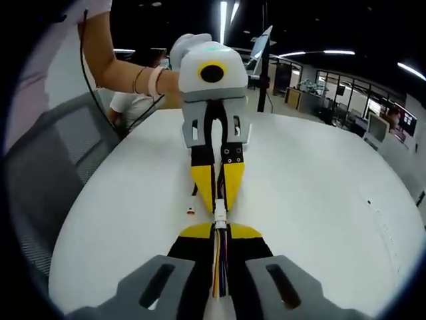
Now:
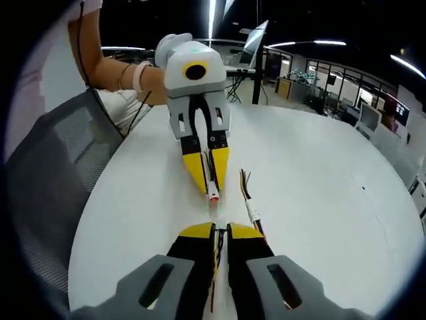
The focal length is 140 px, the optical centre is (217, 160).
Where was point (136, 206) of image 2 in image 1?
[120, 206]
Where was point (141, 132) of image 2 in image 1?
[141, 135]
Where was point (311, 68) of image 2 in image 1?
[320, 78]
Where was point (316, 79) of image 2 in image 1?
[325, 90]
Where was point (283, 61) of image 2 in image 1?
[293, 71]
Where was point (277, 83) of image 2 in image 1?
[287, 93]
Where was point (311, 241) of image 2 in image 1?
[302, 263]
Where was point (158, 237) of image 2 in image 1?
[134, 239]
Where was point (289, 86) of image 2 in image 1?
[299, 96]
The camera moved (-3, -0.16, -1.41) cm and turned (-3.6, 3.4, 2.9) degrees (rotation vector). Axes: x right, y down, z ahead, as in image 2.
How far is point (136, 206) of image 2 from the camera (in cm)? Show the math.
Same point in image 1: (120, 206)
Lens distortion: too large to triangulate
Depth ≈ 16.9 cm
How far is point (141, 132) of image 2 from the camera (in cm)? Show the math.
Same point in image 1: (141, 135)
Lens distortion: too large to triangulate
Depth ≈ 33.8 cm
